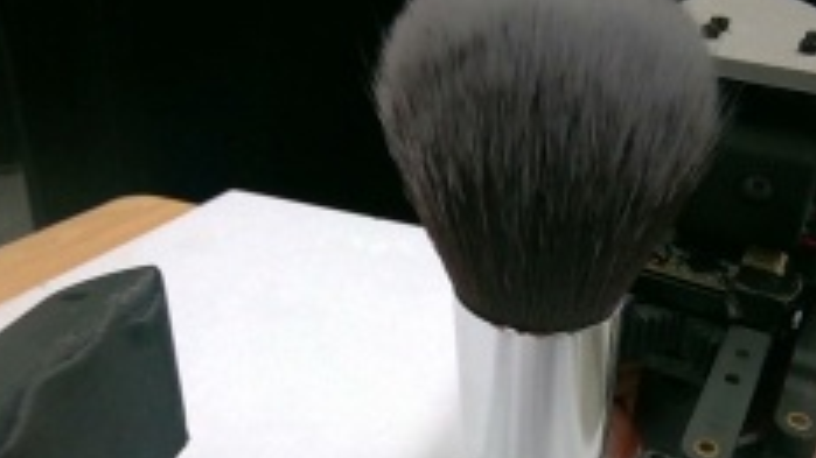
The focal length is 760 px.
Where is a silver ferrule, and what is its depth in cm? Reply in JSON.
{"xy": [530, 435], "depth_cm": 9.4}
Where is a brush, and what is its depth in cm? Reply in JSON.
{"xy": [548, 134], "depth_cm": 6.4}
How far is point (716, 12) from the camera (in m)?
0.182
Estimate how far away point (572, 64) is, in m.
0.061
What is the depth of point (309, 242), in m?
0.542
